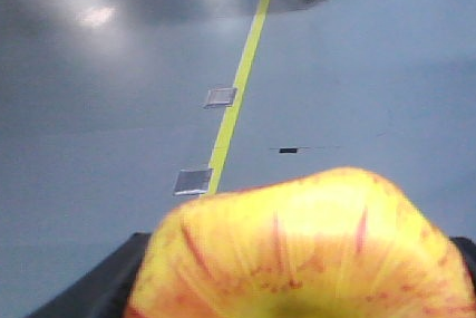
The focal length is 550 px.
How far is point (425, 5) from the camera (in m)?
2.37
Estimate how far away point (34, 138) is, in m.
2.19
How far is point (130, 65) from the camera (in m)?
2.46
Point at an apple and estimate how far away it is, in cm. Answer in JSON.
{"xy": [301, 300], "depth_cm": 9.1}
